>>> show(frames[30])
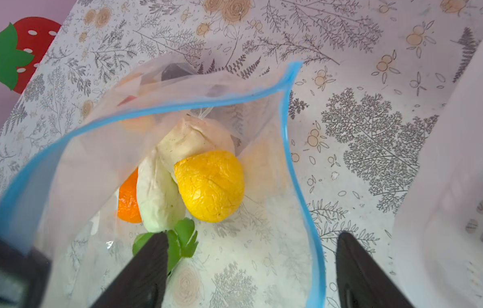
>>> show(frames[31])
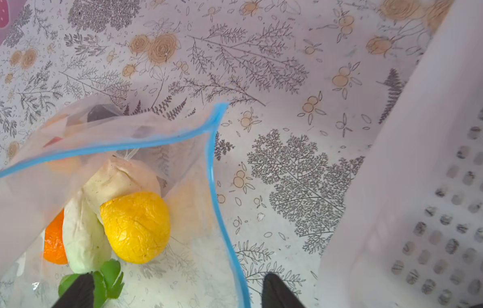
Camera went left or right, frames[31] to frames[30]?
Left
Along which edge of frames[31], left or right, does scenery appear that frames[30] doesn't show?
Right
